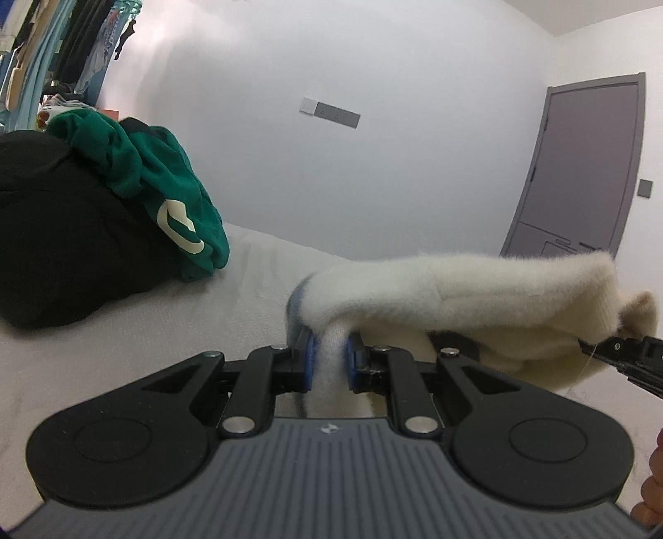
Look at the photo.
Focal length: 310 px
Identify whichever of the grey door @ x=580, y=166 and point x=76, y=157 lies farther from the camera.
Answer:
The grey door @ x=580, y=166.
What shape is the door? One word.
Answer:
Rectangular
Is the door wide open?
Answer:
No, it's closed
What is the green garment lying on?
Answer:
A black item on the bed
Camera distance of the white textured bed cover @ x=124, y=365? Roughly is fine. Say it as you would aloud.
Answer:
Thirty centimetres.
